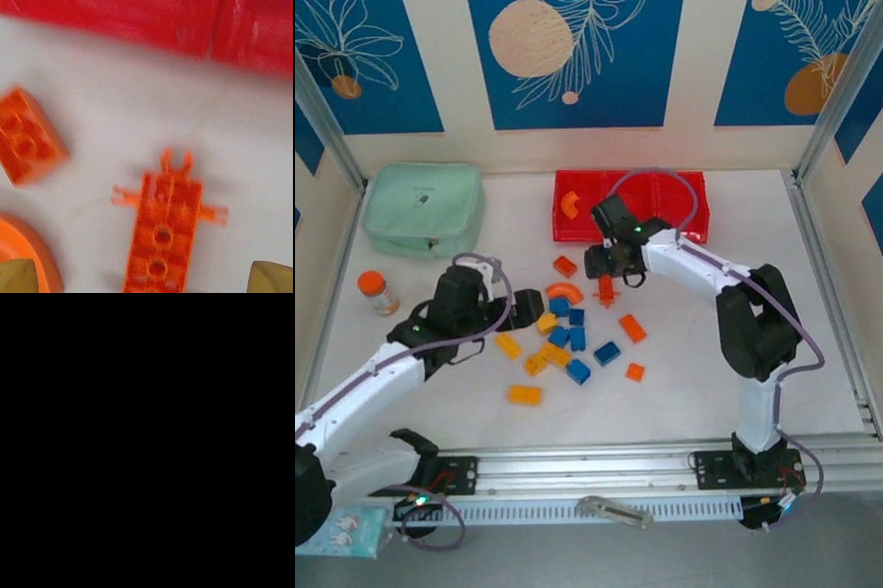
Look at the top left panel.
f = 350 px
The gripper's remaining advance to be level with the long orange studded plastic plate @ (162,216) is 0.076 metres.
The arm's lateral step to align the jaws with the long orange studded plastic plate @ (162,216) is 0.010 metres to the right.
